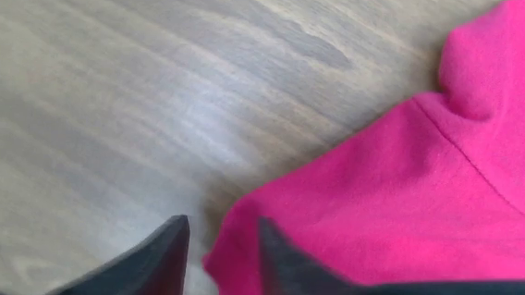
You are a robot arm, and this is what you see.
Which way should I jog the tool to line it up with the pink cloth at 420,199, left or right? Right.
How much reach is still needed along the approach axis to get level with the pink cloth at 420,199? 0.6 centimetres.
